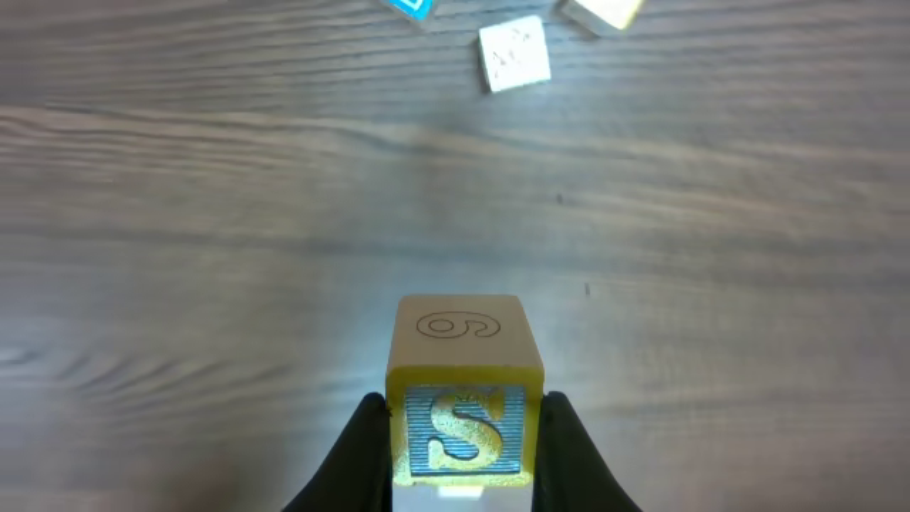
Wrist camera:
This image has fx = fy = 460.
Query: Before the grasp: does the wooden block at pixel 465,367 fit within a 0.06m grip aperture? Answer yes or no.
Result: yes
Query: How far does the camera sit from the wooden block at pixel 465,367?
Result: About 0.083m from the camera.
